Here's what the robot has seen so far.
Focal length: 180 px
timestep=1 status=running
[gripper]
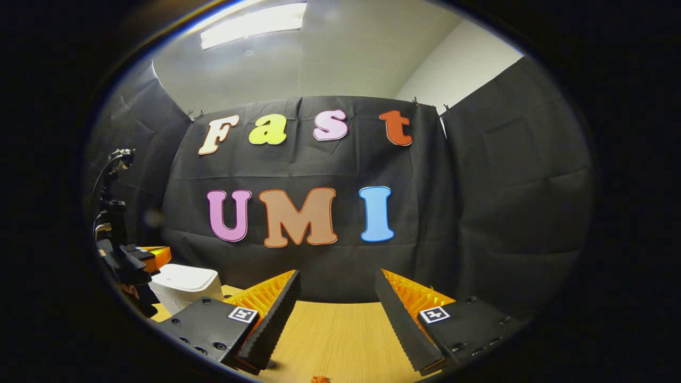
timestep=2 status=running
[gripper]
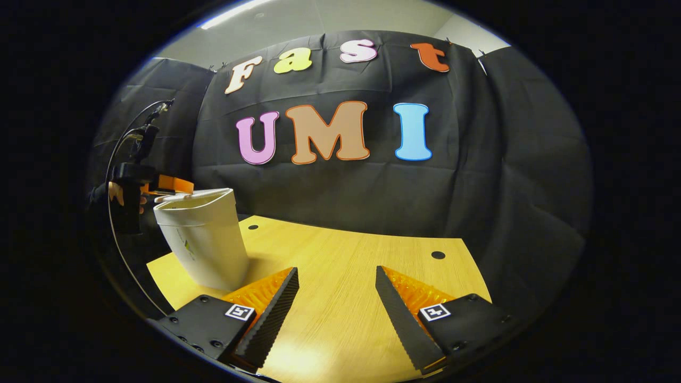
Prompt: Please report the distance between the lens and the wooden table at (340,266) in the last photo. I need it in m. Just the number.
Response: 0.513

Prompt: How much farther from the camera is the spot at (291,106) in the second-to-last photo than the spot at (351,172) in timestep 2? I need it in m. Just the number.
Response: 0.152

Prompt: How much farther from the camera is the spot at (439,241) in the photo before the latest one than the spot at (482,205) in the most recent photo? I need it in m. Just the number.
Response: 0.153

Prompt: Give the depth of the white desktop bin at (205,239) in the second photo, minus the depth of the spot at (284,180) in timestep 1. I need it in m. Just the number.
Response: -0.499

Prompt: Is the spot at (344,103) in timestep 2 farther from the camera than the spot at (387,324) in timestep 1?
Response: Yep.

